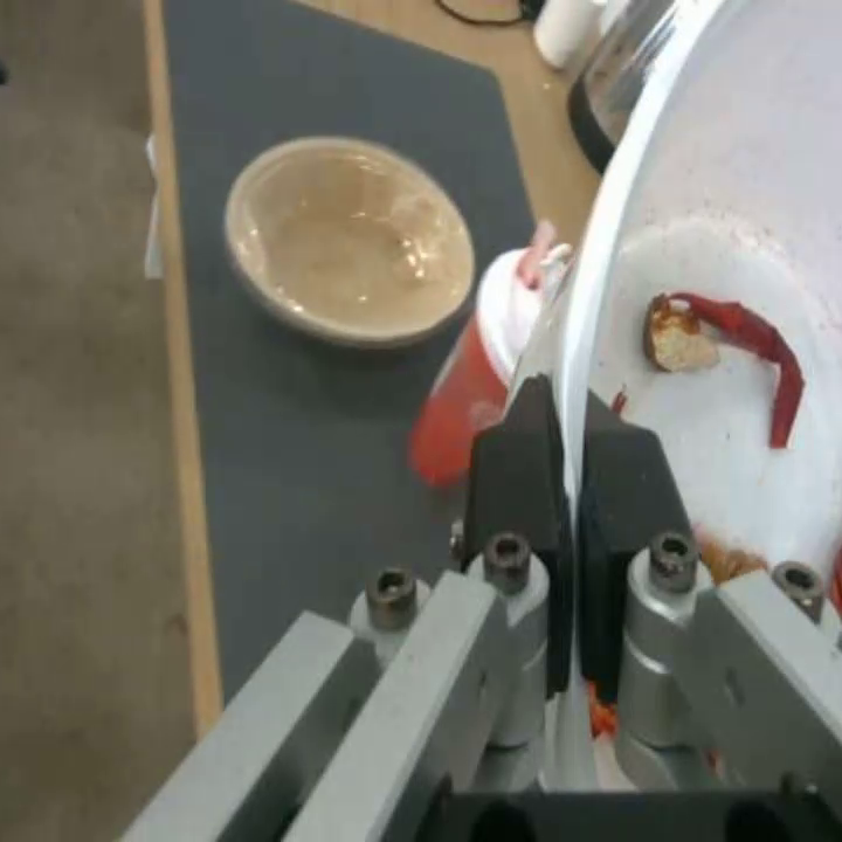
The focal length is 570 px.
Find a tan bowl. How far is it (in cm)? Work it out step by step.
Location: (351, 243)
Opposite edges: (304, 330), (394, 152)
Size in pixels = √((394 - 304)² + (330 - 152)²) = 199 px
Physical size ≈ 17.4 cm
Distance = focal length × physical size / size in pixels = 570 × 17.4 / 199 = 49.8 cm
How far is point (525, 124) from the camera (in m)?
0.775
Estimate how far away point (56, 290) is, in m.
1.131
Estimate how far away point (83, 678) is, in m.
0.971
